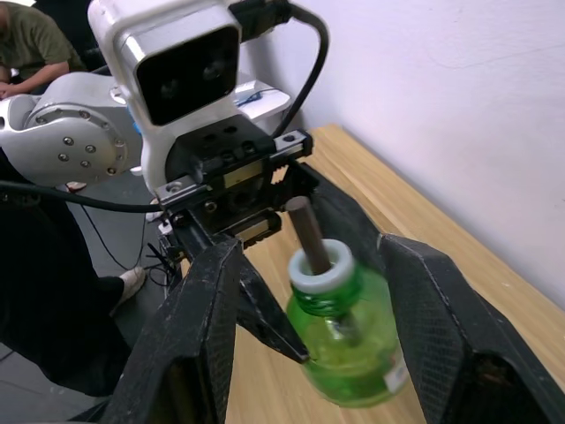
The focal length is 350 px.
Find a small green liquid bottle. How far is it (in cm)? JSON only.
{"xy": [338, 309], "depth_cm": 11.2}
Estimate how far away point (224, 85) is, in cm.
14.3
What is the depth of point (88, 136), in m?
0.207
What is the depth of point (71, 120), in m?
0.201
